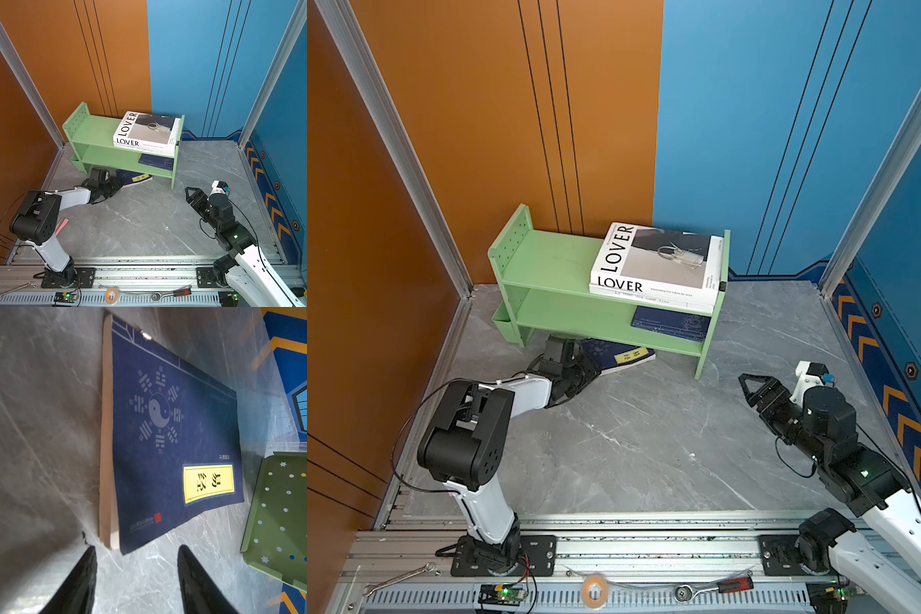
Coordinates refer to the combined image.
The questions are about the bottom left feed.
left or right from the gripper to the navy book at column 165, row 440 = Right.
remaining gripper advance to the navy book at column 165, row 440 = 0.066 m.
